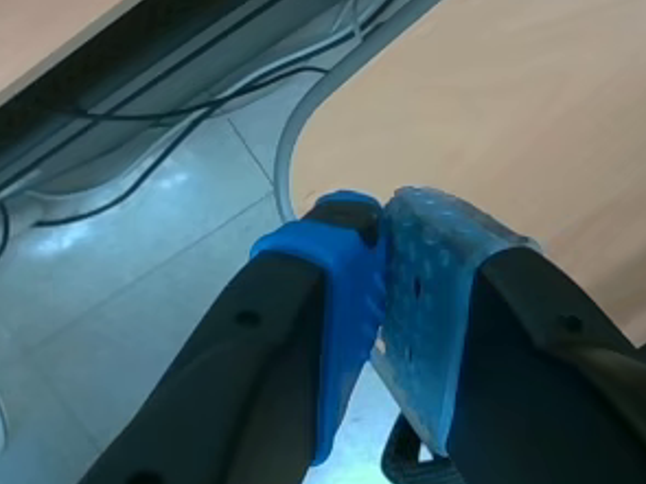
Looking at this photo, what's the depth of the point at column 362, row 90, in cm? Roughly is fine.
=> about 38 cm
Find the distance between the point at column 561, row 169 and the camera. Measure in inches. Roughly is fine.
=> about 15 in
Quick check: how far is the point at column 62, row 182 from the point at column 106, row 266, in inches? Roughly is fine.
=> about 5 in
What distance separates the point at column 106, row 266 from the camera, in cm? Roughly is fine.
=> about 123 cm
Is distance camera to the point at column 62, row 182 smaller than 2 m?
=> yes
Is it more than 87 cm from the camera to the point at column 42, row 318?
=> yes
